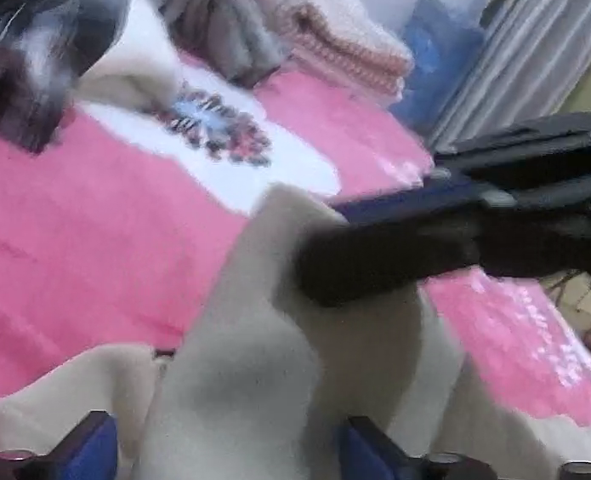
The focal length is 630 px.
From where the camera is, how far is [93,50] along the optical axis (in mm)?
311

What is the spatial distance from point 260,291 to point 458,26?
1.908m

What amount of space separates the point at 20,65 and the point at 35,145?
0.040 metres

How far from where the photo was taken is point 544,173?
0.600 feet

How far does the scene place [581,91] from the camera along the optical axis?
1.959 meters

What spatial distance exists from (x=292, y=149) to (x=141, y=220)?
25.8 centimetres

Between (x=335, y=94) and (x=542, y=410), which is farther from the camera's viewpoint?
(x=335, y=94)

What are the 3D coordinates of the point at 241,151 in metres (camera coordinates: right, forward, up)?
(-0.040, 0.474, 0.067)

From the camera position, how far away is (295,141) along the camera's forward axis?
57.0 centimetres

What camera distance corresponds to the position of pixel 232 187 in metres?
0.416

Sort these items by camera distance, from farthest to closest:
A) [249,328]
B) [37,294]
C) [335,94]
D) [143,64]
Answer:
[335,94] > [143,64] > [37,294] > [249,328]

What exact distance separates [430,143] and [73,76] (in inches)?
70.77

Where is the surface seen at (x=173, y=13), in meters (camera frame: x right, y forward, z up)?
(-0.118, 0.605, 0.229)

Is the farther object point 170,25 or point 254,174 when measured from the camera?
point 170,25

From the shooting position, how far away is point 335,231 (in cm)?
14.3

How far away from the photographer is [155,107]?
0.444 metres

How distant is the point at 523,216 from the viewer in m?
0.128
